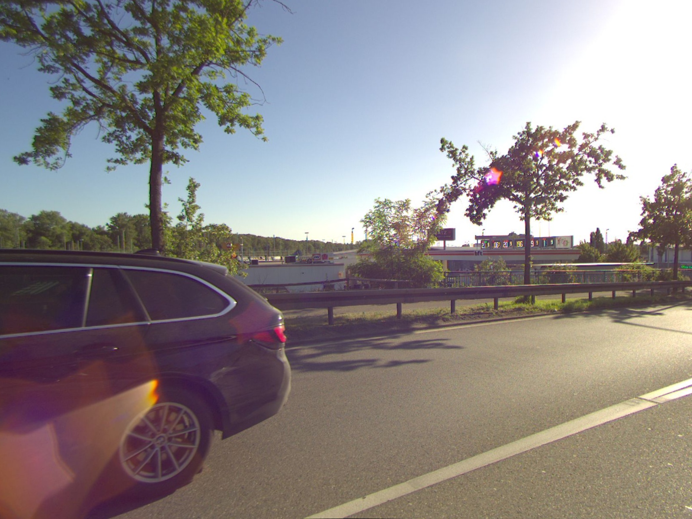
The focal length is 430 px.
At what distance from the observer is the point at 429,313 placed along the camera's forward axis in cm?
1029

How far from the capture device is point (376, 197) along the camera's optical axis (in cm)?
1605

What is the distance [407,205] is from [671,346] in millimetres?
9963

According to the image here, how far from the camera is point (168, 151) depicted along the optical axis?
7.70 m

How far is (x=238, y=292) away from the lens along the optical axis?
11.1 feet

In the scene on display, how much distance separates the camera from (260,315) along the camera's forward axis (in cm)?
325

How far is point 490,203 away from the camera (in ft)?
54.5

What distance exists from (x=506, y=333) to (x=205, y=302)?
7.29 m

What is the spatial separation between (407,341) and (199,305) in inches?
199

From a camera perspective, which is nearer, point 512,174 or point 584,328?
point 584,328

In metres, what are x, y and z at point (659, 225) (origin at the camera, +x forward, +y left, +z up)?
(20.32, -15.18, 1.56)

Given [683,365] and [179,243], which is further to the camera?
[179,243]

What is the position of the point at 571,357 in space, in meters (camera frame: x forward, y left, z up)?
(6.80, -3.65, -1.52)

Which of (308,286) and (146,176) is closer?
(308,286)

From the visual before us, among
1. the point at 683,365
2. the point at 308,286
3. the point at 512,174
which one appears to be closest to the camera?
the point at 308,286

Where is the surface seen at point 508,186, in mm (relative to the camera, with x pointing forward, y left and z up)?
(14848, -5732, 2455)

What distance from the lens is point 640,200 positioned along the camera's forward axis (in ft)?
72.0

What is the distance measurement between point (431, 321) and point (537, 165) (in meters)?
7.23

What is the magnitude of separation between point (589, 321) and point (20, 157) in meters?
12.9

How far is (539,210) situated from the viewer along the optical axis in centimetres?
1475

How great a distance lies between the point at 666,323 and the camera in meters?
11.2

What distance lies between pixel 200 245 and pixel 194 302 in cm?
1039

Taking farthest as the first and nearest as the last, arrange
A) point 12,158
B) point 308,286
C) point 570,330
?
point 570,330 > point 12,158 > point 308,286
